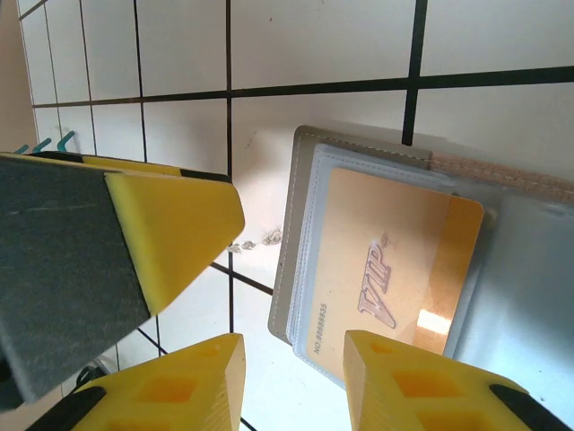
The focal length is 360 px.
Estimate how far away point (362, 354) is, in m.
0.075
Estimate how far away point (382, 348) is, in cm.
7.9
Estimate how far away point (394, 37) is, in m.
0.120
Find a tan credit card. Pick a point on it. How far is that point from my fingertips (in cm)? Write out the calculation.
Where the fingertips would meet: at (294, 350), depth ≈ 9.3 cm
Tan credit card: at (397, 246), depth ≈ 12.1 cm
Ahead = object depth − fingertip depth = 12.1 − 9.3 = 2.8 cm
Right of the fingertips ≈ 3.6 cm
Down from the fingertips ≈ -2.5 cm
Distance = √(ahead² + right² + down²) = √(2.8² + 3.6² + (-2.5)²) = 5.2 cm
